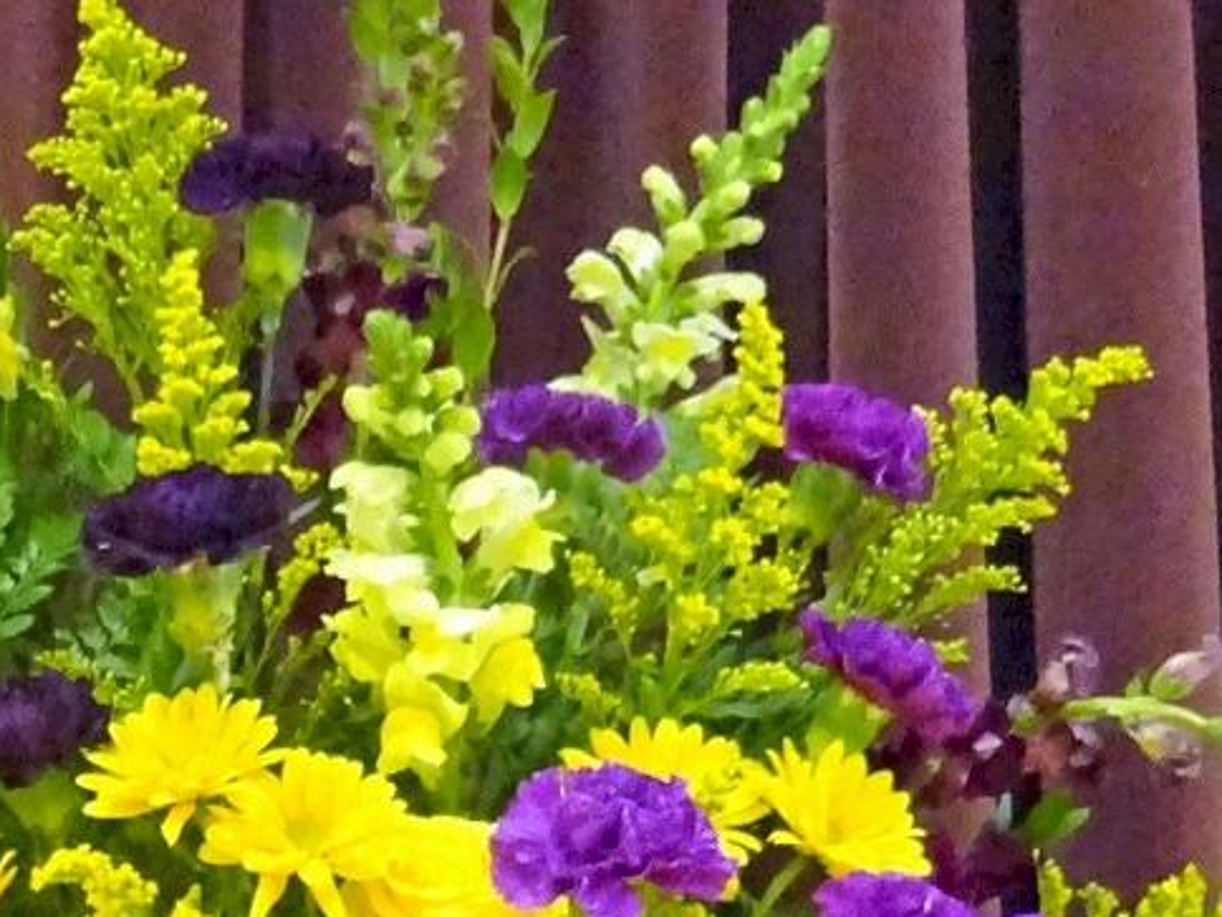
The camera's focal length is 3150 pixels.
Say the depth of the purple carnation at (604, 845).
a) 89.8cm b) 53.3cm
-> a
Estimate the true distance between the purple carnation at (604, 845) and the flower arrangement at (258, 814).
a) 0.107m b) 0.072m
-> a
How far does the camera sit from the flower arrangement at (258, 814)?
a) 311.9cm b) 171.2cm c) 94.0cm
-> c
